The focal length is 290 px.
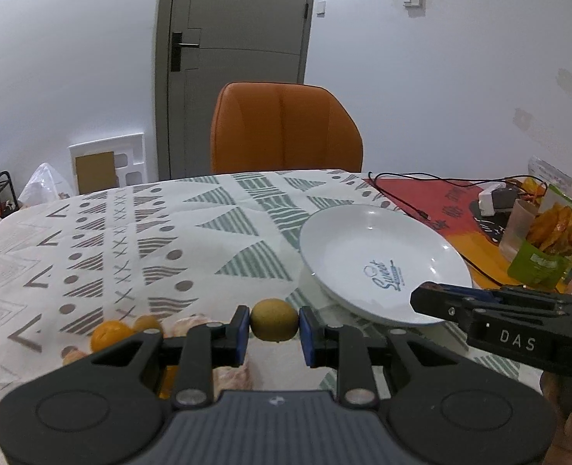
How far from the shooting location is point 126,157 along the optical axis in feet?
4.69

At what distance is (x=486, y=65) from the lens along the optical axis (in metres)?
0.62

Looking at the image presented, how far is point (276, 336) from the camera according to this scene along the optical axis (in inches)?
5.18

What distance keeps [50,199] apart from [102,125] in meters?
0.50

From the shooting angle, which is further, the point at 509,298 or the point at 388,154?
the point at 388,154

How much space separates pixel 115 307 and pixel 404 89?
1167 millimetres

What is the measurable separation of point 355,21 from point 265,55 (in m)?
0.59

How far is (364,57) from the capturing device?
112.7 cm

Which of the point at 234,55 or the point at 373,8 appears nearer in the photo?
the point at 373,8

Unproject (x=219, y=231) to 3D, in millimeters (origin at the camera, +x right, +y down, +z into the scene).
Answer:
(-82, -1, 350)

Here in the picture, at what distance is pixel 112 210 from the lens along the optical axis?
375mm

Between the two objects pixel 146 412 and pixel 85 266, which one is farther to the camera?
pixel 85 266

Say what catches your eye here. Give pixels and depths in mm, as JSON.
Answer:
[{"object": "kiwi", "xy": [274, 320], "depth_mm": 132}]

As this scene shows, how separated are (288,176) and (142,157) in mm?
1296

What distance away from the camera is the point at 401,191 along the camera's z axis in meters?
0.57

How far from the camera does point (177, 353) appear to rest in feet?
0.29

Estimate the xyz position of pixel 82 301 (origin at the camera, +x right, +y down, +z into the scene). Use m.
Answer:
(-0.200, 0.066, 0.225)

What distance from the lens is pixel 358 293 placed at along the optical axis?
0.946 ft
